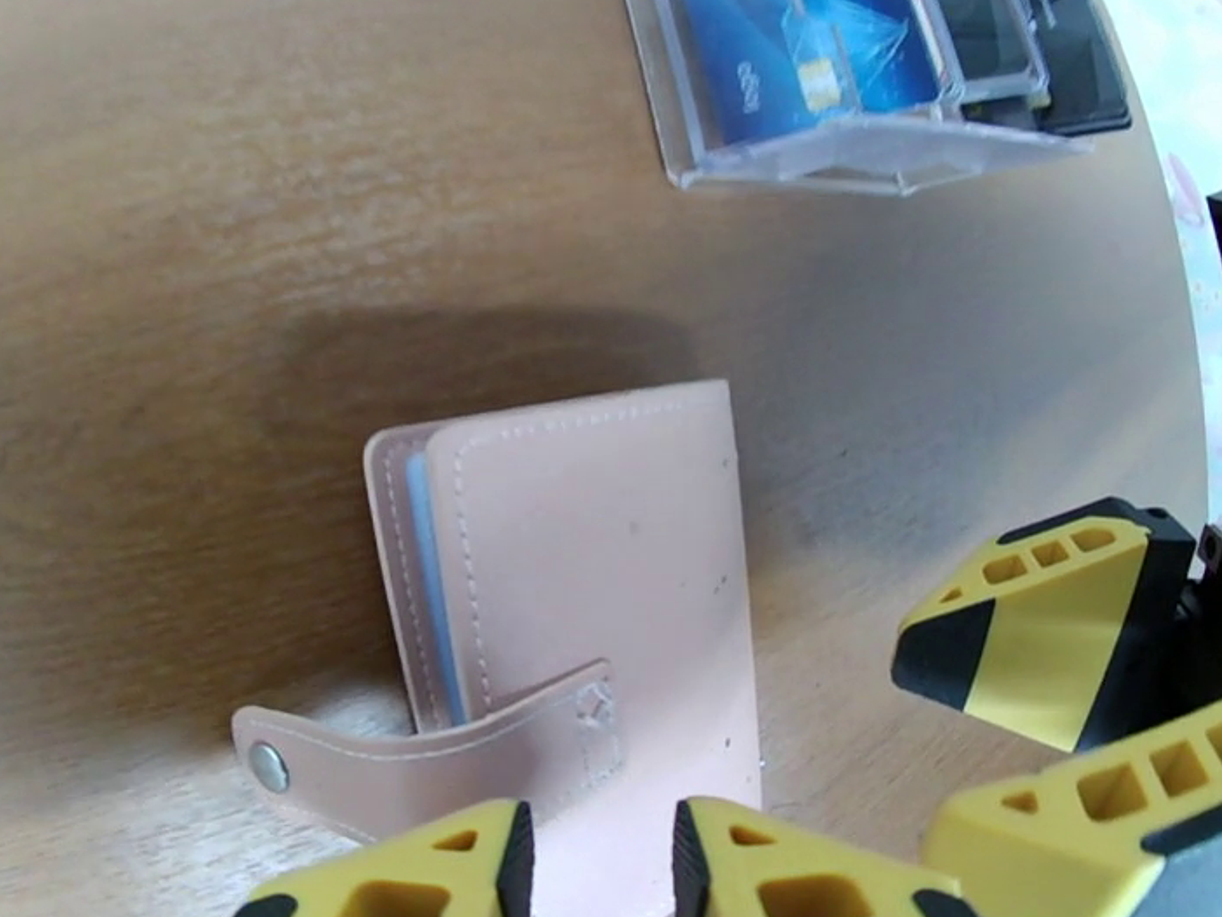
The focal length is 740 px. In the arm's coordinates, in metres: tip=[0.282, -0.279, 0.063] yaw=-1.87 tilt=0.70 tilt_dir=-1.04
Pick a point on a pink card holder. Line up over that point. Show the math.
Pink card holder: pixel (586, 586)
Spot straight below the gripper: (561, 760)
Error right in the picture ≈ 0.012 m
Error up in the picture ≈ 0.026 m
Picture right, in the arm's axes = (cos(yaw), sin(yaw)) = (cos(-1.87), sin(-1.87)) = (-0.295, -0.956)
Picture up, in the arm's axes = (-sin(yaw), cos(yaw)) = (0.956, -0.295)
Move = error right · picture right + error up · picture up = 0.012 · (-0.295, -0.956) + 0.026 · (0.956, -0.295) = (0.021, -0.019) m
New position = tip + move = (0.282, -0.279) + (0.021, -0.019) = (0.303, -0.298) m
Distance to move = √(0.021² + (-0.019)²) = 0.028 m
Lined up already (within 0.02 m)? 0.028 ≥ 0.02, so no
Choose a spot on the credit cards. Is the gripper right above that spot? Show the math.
Credit cards: pixel (804, 28)
Spot straight below the gripper: (561, 760)
Error right in the picture ≈ 0.057 m
Error up in the picture ≈ 0.143 m
Picture right, in the arm's axes = (cos(yaw), sin(yaw)) = (cos(-1.87), sin(-1.87)) = (-0.295, -0.956)
Picture up, in the arm's axes = (-sin(yaw), cos(yaw)) = (0.956, -0.295)
Move = error right · picture right + error up · picture up = 0.057 · (-0.295, -0.956) + 0.143 · (0.956, -0.295) = (0.120, -0.097) m
New position = tip + move = (0.282, -0.279) + (0.120, -0.097) = (0.402, -0.376) m
Distance to move = √(0.120² + (-0.097)²) = 0.154 m
Lined up (within 0.02 m)? 0.154 ≥ 0.02, so no
